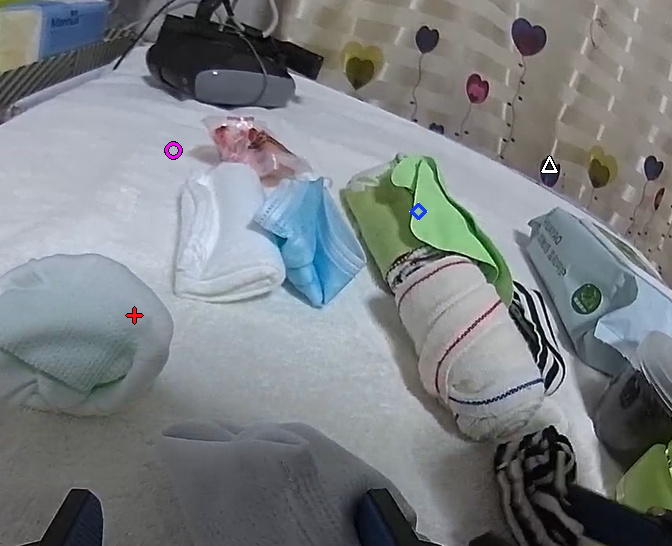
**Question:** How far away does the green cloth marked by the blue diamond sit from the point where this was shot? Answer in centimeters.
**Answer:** 26.4 centimeters

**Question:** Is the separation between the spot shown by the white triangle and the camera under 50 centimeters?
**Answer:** no

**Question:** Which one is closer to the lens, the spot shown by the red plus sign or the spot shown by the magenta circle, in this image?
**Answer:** the spot shown by the red plus sign

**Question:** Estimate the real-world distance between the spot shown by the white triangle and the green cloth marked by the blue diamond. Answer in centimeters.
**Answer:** 62.0 centimeters

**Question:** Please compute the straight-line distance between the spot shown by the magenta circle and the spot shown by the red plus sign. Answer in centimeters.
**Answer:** 22.7 centimeters

